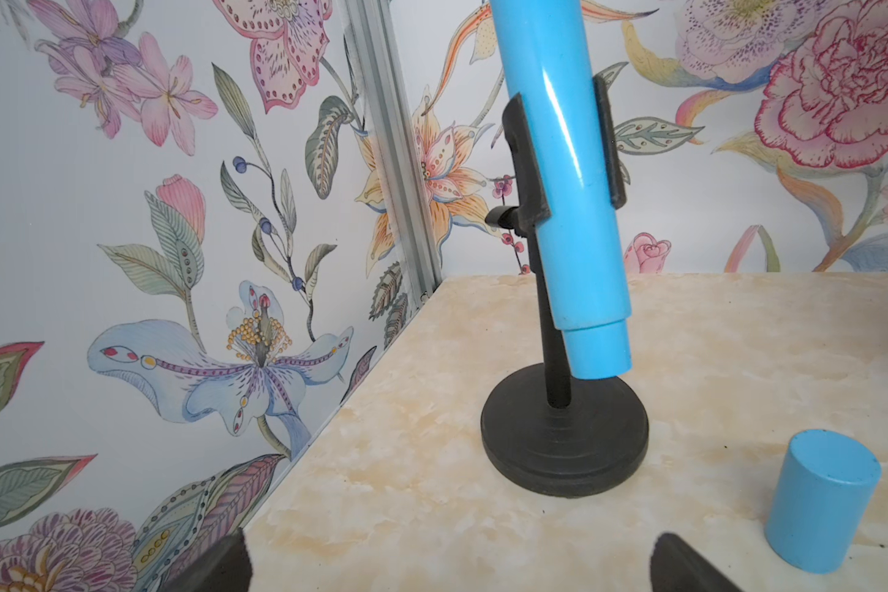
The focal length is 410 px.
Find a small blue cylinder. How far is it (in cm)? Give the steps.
Position in the image: (830, 474)
Opposite edges: (790, 563), (845, 436)
Size in the image = √((845 − 790)² + (563 − 436)²) = 138 px
True size ≈ 6.2 cm
Depth = focal length × true size ÷ size in the image = 410 × 6.2 ÷ 138 = 18.4 cm
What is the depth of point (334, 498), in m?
0.277
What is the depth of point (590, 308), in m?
0.161
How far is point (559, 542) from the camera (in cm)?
22.4
